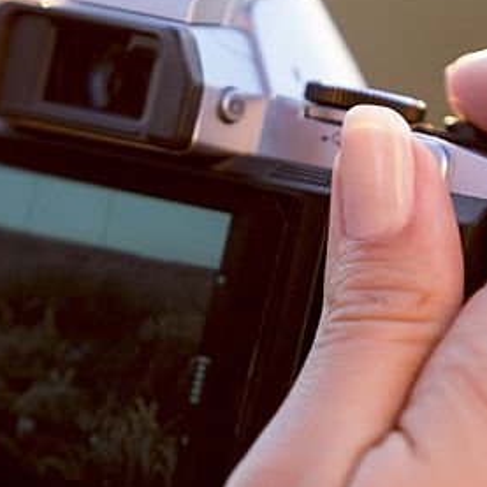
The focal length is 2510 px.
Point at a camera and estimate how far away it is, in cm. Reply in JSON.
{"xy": [102, 238], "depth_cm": 40.4}
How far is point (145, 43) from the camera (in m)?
0.40
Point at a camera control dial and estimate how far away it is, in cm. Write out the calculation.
Pixel: (364, 97)
Endpoints: (305, 92), (424, 109)
Size in the image = √((424 - 305)² + (109 - 92)²) = 120 px
Real size ≈ 1.9 cm
Depth = focal length · real size / size in the image = 2510 · 1.9 / 120 = 39.7 cm
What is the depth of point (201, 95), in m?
0.39
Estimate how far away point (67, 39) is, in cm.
40.5
